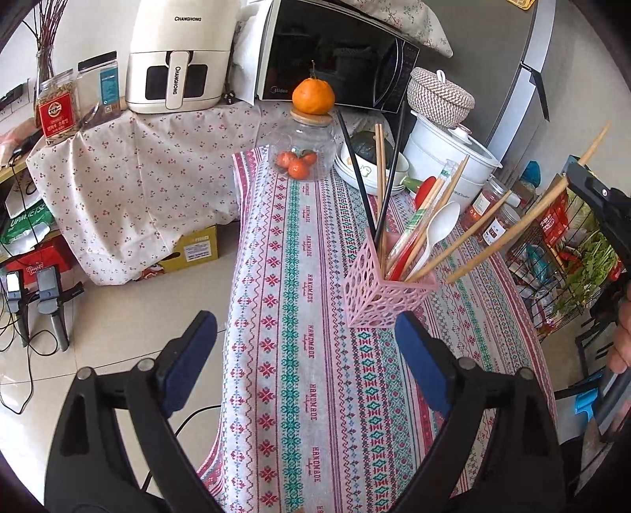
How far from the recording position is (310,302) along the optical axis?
291mm

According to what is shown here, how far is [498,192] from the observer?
392 millimetres

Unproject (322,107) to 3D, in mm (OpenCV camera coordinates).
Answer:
(31, -248, 376)

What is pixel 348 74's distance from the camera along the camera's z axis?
469 mm

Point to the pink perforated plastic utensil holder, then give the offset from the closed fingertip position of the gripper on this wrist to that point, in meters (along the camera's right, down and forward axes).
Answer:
(379, 292), offset (0.072, 0.008, 0.093)

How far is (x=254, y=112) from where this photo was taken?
1.569 feet

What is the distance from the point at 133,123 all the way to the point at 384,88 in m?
0.623

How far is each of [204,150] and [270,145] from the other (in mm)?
163

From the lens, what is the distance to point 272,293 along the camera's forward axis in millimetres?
288

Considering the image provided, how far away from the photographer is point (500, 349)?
0.284m

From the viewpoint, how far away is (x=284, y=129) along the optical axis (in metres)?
0.410

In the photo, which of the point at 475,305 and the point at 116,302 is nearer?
the point at 475,305

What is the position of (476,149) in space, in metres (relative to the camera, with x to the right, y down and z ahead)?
(0.399, -0.229, 0.423)

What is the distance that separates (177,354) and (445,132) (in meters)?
0.578

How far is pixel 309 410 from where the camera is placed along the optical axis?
0.203 m

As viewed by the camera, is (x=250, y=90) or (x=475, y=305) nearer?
(x=475, y=305)

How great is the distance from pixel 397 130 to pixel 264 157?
1.606 ft

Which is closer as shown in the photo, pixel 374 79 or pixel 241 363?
pixel 241 363
